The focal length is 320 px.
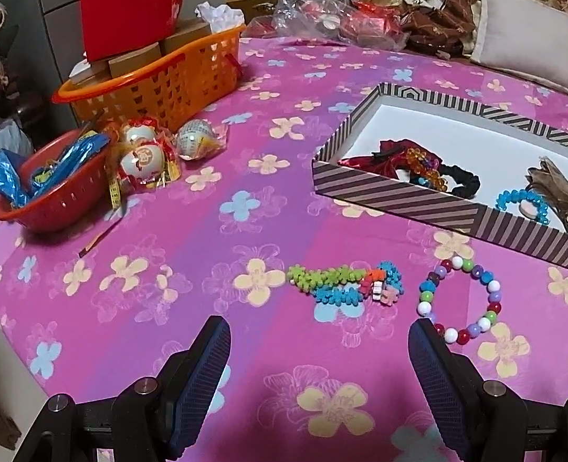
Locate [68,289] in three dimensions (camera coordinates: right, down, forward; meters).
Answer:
(-0.207, 0.052, 0.256)

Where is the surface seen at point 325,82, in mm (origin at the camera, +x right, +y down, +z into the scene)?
(68, -263, 526)

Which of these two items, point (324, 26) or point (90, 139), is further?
point (324, 26)

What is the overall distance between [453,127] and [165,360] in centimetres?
41.5

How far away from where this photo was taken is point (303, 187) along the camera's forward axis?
0.31m

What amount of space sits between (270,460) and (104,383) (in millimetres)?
130

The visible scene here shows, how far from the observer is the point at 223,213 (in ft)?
0.99

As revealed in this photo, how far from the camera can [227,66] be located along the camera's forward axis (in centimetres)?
49.5

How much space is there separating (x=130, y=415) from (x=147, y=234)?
0.25 meters

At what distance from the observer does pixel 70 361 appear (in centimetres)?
20.2

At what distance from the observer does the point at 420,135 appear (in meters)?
0.36

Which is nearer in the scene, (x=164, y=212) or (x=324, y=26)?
(x=164, y=212)

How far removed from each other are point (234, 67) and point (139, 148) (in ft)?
0.88

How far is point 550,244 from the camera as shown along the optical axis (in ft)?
0.64

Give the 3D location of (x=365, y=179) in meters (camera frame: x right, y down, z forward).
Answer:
(0.066, -0.043, 0.259)

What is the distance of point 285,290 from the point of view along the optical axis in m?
0.23

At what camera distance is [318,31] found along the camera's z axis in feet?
2.59

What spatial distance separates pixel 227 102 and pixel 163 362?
43.2cm

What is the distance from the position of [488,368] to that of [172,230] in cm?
28.3

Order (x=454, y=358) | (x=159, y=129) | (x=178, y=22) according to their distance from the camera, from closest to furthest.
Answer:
(x=454, y=358) < (x=159, y=129) < (x=178, y=22)

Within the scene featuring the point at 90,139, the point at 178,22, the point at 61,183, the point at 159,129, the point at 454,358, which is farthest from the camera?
the point at 178,22

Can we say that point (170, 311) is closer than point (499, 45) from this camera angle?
Yes

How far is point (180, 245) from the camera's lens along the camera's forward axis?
278mm
